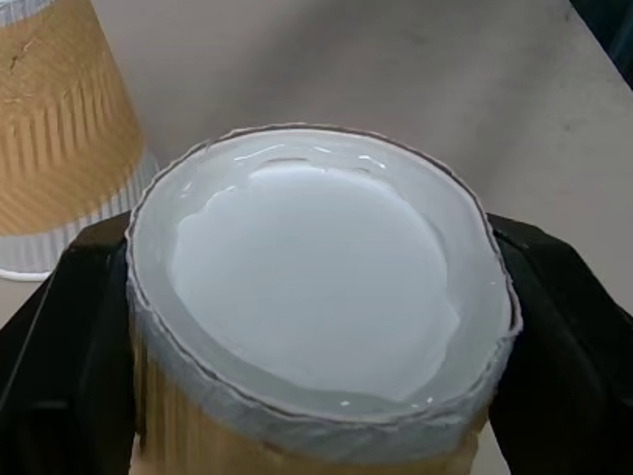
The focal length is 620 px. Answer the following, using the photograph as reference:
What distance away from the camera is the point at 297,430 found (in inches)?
2.45

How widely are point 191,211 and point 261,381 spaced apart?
27mm

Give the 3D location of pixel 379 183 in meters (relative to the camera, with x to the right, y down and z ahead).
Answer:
(0.009, -0.008, 0.087)

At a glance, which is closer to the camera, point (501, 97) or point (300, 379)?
point (300, 379)

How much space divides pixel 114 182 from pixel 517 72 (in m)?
0.168

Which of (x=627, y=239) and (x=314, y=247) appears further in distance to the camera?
(x=627, y=239)

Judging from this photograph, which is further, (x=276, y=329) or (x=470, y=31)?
(x=470, y=31)

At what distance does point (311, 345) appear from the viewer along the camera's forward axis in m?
0.070

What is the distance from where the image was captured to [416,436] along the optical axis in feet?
0.213

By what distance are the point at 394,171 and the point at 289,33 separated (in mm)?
202

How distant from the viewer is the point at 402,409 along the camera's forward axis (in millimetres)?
65

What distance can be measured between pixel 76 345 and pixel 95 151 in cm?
11.5

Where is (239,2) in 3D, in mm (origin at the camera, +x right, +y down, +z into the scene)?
(-37, -115, 289)

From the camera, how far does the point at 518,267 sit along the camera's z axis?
0.260 ft

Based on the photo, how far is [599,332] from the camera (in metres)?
0.068

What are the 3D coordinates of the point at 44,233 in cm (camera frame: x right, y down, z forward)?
(-7.8, -0.1, 16.9)

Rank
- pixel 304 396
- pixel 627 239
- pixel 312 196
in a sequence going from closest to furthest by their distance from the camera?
pixel 304 396 < pixel 312 196 < pixel 627 239

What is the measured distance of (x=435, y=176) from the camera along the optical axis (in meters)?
0.085

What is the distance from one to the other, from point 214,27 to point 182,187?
0.707ft

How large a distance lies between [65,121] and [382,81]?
0.135 meters

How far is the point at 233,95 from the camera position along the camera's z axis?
0.784ft

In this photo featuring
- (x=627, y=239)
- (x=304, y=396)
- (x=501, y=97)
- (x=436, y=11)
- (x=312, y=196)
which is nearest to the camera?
(x=304, y=396)

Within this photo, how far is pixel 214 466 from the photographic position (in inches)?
2.71
